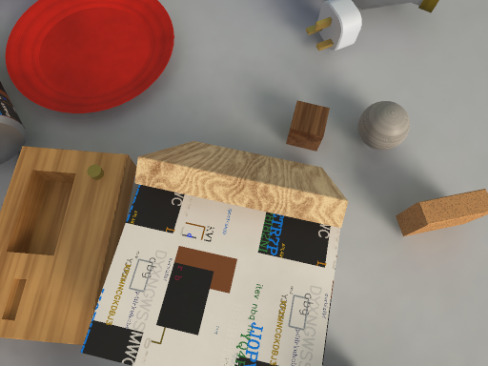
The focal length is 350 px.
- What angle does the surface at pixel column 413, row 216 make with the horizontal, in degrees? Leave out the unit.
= 90
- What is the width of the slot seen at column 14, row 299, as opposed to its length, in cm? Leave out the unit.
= 1
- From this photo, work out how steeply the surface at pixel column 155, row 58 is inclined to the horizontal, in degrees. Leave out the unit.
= 21
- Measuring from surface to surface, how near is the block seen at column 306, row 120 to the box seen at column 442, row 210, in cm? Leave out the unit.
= 9
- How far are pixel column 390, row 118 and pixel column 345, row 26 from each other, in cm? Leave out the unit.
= 11
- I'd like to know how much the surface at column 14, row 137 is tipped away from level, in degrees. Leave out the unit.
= 90
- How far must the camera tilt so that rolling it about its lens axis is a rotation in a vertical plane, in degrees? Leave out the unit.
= 70
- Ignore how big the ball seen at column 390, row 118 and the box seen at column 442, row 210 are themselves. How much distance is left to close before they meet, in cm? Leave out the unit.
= 6
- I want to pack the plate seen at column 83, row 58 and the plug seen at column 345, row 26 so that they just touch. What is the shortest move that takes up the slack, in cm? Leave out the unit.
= 13
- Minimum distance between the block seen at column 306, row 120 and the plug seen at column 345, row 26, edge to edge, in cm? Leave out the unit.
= 8
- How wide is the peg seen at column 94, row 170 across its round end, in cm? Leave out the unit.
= 1
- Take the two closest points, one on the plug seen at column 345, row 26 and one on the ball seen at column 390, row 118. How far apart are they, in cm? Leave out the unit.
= 8
